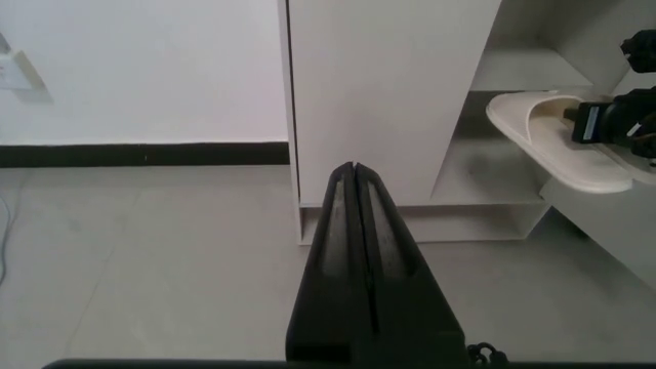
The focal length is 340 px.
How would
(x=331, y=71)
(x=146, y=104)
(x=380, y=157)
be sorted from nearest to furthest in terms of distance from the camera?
(x=331, y=71) → (x=380, y=157) → (x=146, y=104)

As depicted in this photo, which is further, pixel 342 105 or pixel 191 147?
pixel 191 147

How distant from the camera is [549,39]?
57.6 cm

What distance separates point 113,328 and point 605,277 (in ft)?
2.97

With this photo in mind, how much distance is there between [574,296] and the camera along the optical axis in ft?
2.00

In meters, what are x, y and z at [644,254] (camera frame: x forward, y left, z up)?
(0.457, -0.443, -0.091)

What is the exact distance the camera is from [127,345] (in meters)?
0.53

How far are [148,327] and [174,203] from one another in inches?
10.09

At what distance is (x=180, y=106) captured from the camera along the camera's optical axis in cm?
67.5

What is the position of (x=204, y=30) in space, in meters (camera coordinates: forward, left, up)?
(0.577, 0.217, 0.280)

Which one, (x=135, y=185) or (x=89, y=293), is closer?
(x=89, y=293)

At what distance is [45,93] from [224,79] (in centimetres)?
35.8

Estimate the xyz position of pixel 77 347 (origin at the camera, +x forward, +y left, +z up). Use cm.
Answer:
(52.9, 40.6, -25.7)

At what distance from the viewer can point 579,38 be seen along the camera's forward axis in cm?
51.2

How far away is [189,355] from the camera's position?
0.52m

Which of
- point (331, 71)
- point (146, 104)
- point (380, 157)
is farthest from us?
point (146, 104)

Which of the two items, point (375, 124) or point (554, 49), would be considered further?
point (554, 49)

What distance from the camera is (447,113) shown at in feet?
1.44

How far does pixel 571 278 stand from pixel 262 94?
0.70 metres

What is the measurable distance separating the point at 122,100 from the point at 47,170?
0.924 ft

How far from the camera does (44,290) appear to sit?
0.59 m

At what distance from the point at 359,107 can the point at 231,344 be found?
42.2cm

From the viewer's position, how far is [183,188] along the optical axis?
728 millimetres
